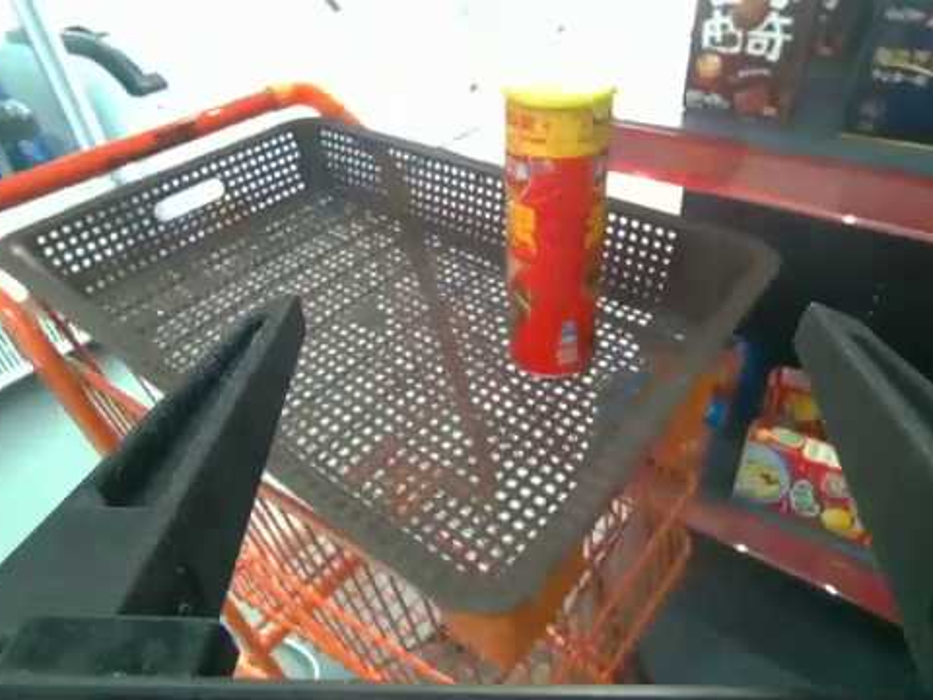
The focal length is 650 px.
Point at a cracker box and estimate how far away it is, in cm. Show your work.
Pixel: (753, 32)
Opposite edges: (692, 48), (804, 60)
Span in the image = √((804 − 692)² + (60 − 48)²) = 113 px
True span ≈ 8.7 cm
Depth = focal length × true span ÷ span in the image = 650 × 8.7 ÷ 113 = 50.0 cm
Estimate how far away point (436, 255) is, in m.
0.606
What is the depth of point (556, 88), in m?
0.356
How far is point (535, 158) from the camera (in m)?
0.375
